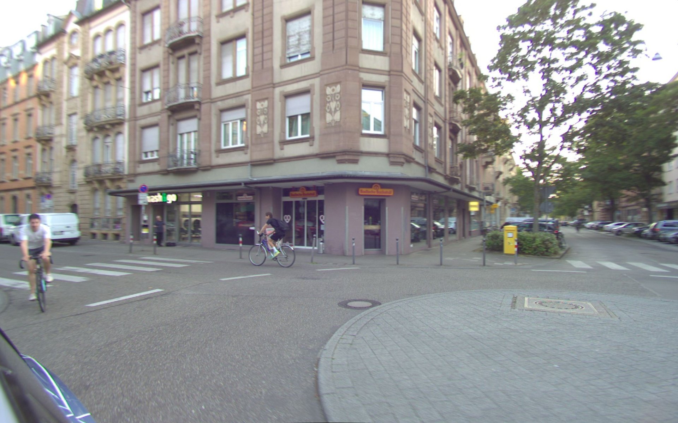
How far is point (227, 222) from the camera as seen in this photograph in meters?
17.9

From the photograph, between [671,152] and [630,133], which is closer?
[630,133]

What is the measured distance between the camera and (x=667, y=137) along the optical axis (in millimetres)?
30385

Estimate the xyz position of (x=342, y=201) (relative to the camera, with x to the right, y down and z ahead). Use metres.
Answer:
(0.36, -0.37, 14.54)

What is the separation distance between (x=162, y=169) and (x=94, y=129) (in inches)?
303

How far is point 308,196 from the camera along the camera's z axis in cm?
1596

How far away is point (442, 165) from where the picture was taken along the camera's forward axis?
72.0ft

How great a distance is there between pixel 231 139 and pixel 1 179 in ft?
98.1

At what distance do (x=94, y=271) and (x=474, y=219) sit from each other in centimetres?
2882

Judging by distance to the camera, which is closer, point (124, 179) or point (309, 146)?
point (309, 146)

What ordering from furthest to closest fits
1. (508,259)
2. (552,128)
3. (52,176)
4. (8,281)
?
(52,176) > (552,128) > (508,259) > (8,281)

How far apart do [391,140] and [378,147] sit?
632mm

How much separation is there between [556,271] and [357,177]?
725 centimetres

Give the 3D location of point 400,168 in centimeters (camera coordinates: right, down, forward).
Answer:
(294, -179, 1535)

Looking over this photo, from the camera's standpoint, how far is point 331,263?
12.7 meters

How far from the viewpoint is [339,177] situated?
13.4m

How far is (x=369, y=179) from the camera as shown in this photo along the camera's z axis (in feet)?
44.8

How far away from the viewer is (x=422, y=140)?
18348 mm

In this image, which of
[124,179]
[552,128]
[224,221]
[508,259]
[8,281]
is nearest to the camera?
[8,281]

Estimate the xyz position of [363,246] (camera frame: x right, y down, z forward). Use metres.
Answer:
(1.24, 1.46, 14.63)

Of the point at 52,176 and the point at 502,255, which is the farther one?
the point at 52,176

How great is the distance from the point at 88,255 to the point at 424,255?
51.2 feet

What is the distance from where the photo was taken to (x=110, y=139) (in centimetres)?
2412
